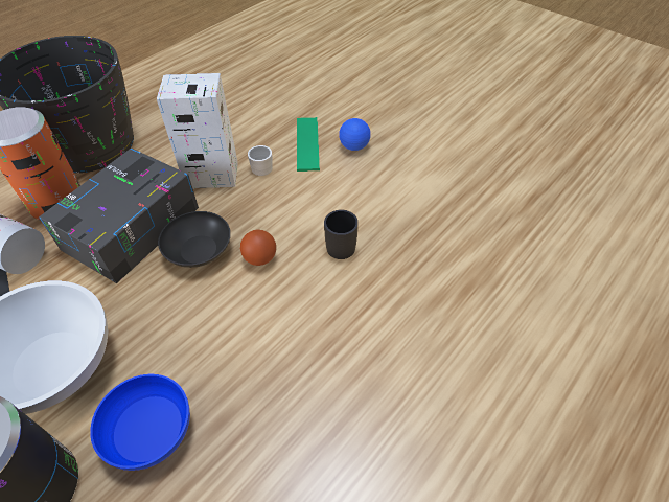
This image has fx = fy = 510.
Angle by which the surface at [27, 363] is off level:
0°
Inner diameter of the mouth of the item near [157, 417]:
8cm
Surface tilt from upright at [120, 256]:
0°
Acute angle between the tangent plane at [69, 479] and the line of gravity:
0°
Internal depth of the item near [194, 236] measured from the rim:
2cm
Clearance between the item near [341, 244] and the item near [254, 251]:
5cm
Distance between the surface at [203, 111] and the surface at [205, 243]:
15cm
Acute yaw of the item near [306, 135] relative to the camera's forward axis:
2°
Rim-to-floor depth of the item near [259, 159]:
2cm
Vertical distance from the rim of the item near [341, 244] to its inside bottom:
4cm
